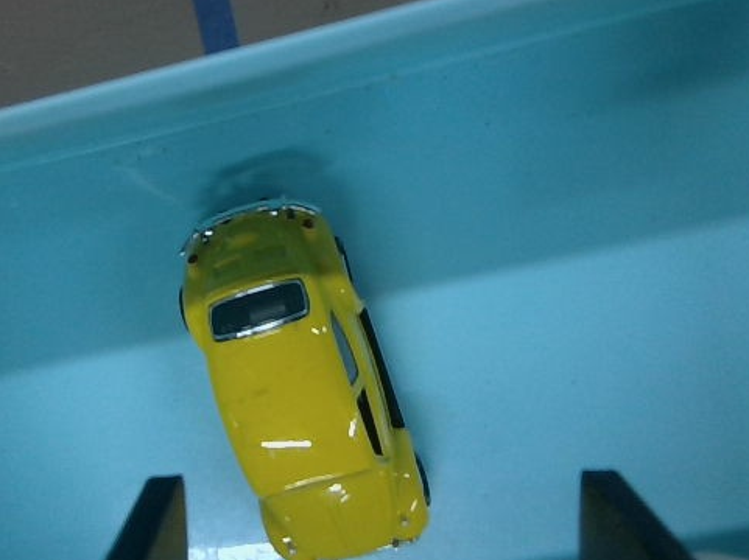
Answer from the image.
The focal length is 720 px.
In real life, the car is about 103mm long.
The car is approximately 48mm in width.
As far as I can tell, the car is 179mm from the camera.
